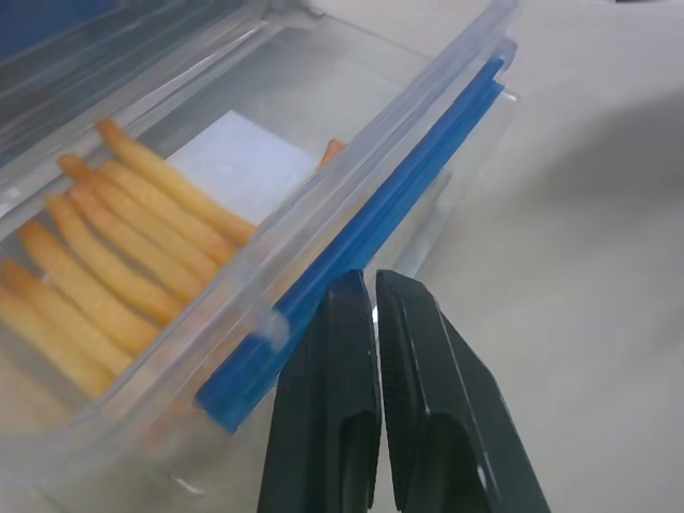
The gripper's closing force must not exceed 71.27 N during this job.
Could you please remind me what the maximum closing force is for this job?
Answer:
The maximum closing force is 71.27 N.
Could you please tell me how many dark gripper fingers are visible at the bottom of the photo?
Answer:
Two fingers
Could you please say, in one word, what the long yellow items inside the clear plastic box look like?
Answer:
Fries
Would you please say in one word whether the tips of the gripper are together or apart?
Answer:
Together
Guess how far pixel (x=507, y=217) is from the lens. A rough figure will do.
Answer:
20cm.
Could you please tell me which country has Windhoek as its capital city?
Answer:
Windhoek is the capital city of Namibia.
